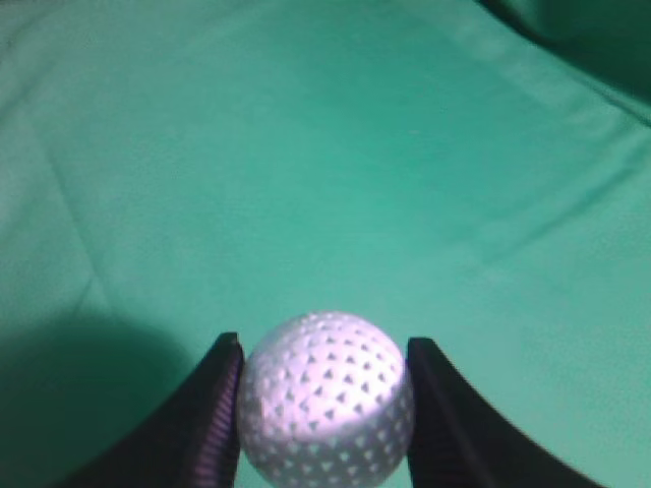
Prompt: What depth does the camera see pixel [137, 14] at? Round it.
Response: Roughly 40 cm from the viewpoint.

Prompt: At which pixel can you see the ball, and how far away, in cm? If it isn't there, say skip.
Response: [328, 400], 9 cm

